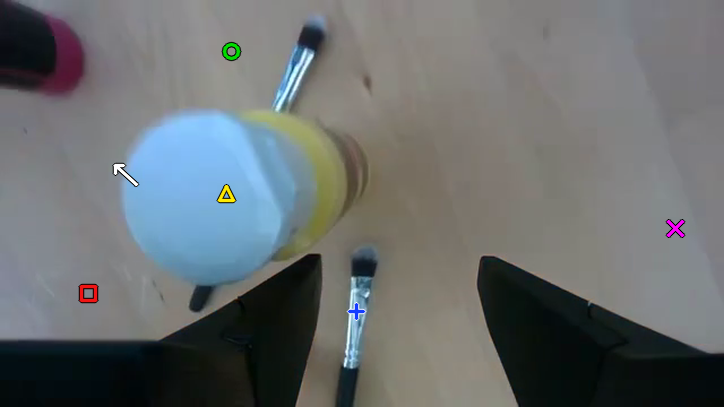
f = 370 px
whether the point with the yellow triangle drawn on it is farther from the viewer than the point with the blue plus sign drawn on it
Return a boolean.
false
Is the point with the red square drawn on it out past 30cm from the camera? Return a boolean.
false
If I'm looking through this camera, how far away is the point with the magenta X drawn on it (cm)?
14.4
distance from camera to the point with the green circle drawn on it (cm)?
15.0
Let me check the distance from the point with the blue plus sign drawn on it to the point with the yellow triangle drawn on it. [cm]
11.4
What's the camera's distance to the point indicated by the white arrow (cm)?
16.2
